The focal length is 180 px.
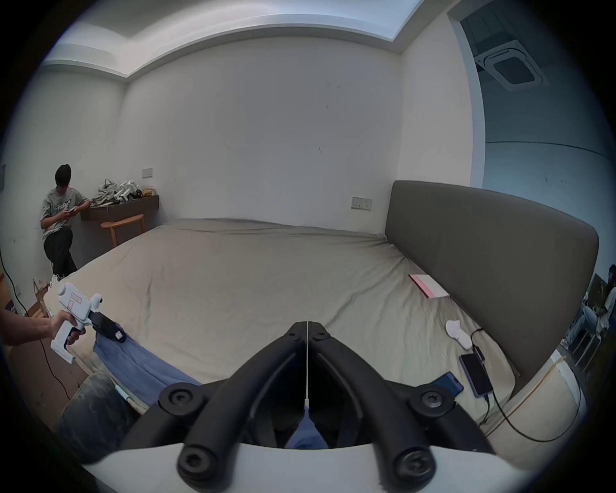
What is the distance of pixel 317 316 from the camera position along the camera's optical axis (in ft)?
1.78

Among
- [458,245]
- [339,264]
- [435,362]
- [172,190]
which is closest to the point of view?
[435,362]

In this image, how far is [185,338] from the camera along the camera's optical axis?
0.38 metres

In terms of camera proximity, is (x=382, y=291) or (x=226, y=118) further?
(x=226, y=118)

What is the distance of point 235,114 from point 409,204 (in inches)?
60.89

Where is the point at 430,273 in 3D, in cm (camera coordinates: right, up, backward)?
(65.4, -14.4, -82.8)

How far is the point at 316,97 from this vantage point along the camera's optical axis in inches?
45.39

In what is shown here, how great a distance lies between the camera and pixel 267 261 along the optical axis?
87.3 centimetres

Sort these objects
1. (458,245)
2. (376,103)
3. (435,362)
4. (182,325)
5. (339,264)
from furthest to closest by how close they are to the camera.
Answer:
(376,103), (339,264), (458,245), (182,325), (435,362)

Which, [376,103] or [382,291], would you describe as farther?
[376,103]

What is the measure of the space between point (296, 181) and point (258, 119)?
628 millimetres

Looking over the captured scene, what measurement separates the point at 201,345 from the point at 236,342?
95 mm

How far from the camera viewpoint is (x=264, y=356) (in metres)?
0.07

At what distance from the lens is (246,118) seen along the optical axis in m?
1.21

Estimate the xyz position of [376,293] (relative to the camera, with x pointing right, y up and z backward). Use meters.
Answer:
(0.273, -0.187, -0.681)

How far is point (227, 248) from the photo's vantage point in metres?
0.96

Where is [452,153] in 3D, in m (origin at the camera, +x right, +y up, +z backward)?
(0.788, 0.507, -0.701)

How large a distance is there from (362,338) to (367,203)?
4.019 ft

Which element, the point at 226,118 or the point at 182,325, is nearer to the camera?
the point at 182,325

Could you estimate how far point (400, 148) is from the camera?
1.28m

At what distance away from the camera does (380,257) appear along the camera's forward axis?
3.378ft

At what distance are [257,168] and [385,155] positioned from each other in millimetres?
1066

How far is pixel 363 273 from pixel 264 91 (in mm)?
1573
